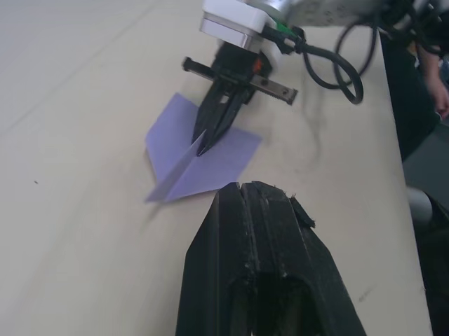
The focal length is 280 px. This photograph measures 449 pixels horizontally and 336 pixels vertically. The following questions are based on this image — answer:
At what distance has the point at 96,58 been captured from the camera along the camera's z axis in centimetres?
35.3

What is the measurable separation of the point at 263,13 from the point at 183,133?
0.380 feet

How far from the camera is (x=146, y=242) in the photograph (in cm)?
18.7

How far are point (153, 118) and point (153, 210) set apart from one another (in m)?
0.102

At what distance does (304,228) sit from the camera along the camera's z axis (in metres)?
0.068

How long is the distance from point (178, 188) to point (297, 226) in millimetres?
160

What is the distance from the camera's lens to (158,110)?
0.887ft

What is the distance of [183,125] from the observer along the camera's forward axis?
10.03 inches

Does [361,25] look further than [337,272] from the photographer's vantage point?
Yes

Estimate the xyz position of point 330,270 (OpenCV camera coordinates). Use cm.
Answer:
(2.4, 2.3, 6.1)

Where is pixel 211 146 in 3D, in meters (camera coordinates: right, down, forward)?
(-0.012, -0.018, 0.237)

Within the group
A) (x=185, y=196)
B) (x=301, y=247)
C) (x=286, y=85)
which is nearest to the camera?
(x=301, y=247)

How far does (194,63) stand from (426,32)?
9.57 inches

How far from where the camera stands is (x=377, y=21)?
0.273 meters

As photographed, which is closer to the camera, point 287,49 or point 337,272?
point 337,272

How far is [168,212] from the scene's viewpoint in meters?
0.201

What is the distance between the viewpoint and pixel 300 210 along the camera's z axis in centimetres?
7.4
